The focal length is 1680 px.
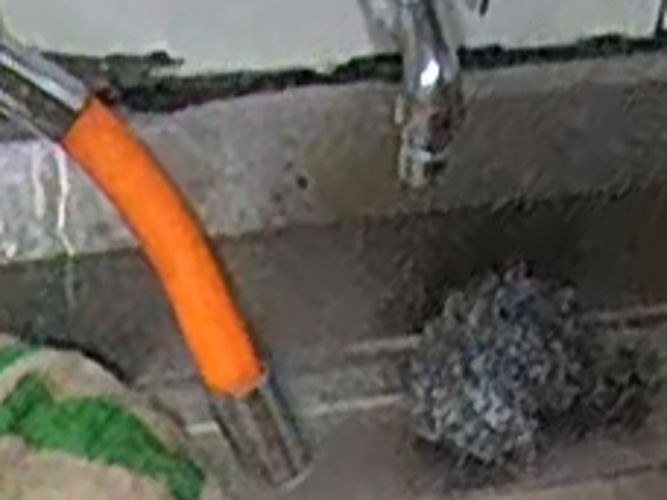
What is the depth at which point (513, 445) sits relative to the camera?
67.3 cm

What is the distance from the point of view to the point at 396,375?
0.688m

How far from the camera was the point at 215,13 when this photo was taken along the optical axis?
68.4 centimetres

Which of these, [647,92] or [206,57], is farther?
[647,92]

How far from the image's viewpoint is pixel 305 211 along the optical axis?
26.50 inches

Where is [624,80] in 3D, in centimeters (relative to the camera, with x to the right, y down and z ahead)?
(14.4, -8.4, 83.6)

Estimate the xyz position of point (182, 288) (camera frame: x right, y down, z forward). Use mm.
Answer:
(-53, 13, 589)

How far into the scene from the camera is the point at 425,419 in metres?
0.682

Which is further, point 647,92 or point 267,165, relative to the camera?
point 647,92

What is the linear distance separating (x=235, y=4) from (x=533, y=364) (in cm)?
19.9

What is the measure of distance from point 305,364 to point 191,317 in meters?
0.122

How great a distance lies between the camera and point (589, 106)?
2.831 ft

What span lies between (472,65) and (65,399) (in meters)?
0.365

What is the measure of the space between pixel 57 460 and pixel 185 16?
195mm

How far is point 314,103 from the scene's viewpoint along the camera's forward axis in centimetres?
66.4

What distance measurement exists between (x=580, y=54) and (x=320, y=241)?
8.89 inches

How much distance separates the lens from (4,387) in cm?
61.5

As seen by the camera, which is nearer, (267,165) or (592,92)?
(267,165)

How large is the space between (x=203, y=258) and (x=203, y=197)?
0.093 m

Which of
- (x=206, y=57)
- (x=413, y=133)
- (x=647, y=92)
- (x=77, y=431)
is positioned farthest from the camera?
(x=647, y=92)

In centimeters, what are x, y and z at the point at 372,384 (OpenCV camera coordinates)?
(1.6, 5.5, 69.3)

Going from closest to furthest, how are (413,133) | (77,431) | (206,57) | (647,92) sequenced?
(413,133)
(77,431)
(206,57)
(647,92)

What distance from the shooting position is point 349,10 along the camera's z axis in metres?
0.656
